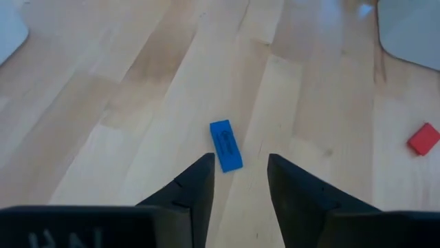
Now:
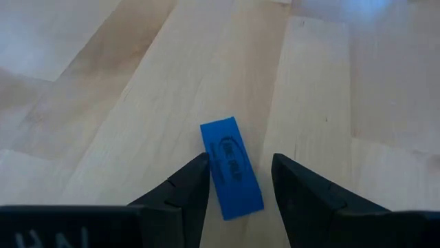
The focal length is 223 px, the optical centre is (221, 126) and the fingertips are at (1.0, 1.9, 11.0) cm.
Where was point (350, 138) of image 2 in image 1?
[290, 138]
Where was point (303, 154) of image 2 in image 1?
[265, 145]
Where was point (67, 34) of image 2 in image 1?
[122, 45]
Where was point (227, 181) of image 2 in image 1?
[226, 155]
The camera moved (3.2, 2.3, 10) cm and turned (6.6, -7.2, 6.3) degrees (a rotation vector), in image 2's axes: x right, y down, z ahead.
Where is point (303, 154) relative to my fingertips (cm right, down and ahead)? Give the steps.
In image 1: (265, 145)
Lens distortion: small, but the parallax is too slight for a reliable depth
Depth ≈ 12.0 cm
Right of the camera = (x − centre x) × depth / focal length = (303 − 221) × 12.0 / 223 = 4.4 cm
Down from the camera = (y − centre y) × depth / focal length = (154 − 126) × 12.0 / 223 = 1.5 cm
From the fingertips = (right, down, depth) − fingertips = (4.4, 1.5, 12.0) − (1.0, 1.9, 11.0) = (3.4, -0.4, 1.0) cm
Between the fingers? maybe
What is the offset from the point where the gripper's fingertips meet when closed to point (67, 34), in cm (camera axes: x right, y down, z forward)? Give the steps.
In image 1: (122, 45)
Lens distortion: small
With the camera's turn undone = (122, 45) rotated by (-6.6, 7.2, -6.3) degrees = (150, 85)
Shift in x = 150 − 67 = 83 px
Pixels from centre = 150 − 221 = -71 px
Depth = (focal length × move right − pixels from centre × move ahead) / shift = (223 × 3.2 − (-71) × 10) / 83 = (713.6 − (-710)) / 83 = 1423.6 / 83 = 17.2 cm
Right of the camera ≈ -12.1 cm
Down from the camera ≈ -7.1 cm
From the fingertips = (right, down, depth) − fingertips = (-12.1, -7.1, 17.2) − (1.0, 1.9, 11.0) = (-13.1, -9.0, 6.2) cm
Between the fingers? no
